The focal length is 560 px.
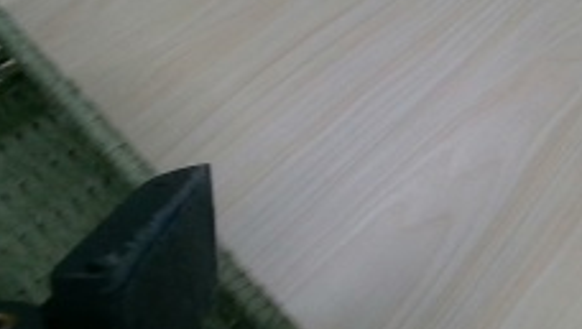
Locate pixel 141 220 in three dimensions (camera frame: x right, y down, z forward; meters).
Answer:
(-0.020, 0.008, 0.079)

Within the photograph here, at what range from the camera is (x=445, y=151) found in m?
0.277

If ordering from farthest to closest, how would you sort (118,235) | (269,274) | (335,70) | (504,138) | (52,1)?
(52,1) > (335,70) > (504,138) > (269,274) > (118,235)

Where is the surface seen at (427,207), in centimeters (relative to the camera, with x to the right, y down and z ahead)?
(6.6, 2.1, 26.2)

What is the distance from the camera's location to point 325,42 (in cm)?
32.7

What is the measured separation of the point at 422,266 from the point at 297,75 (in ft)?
0.431

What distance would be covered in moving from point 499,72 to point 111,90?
218mm

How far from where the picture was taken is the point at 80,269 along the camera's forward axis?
6.8 centimetres

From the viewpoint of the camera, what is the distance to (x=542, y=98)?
0.945 ft

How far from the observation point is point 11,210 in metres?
0.283

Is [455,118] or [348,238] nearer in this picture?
[348,238]

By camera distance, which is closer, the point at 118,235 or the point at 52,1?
the point at 118,235

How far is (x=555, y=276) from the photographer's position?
236 millimetres

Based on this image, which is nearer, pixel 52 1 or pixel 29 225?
pixel 29 225

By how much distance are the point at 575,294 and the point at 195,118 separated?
209 mm

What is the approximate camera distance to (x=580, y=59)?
29.9cm

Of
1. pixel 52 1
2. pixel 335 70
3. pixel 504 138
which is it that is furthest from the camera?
pixel 52 1

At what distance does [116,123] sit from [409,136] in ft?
0.515

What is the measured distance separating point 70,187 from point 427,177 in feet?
0.575

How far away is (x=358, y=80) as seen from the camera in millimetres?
309

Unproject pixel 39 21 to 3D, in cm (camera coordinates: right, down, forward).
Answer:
(-15.2, -8.8, 36.2)

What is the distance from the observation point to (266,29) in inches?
13.32

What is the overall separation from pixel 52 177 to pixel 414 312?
7.38 inches
